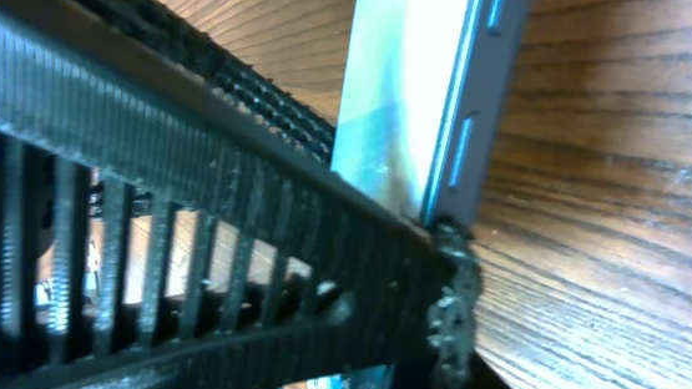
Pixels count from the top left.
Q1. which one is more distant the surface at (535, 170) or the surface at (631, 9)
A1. the surface at (535, 170)

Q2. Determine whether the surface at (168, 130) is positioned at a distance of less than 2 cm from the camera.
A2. no

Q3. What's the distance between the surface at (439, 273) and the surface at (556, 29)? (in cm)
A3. 9.4 cm

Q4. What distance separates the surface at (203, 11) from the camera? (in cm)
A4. 28.0 cm

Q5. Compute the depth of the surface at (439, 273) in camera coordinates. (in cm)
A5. 6.2 cm

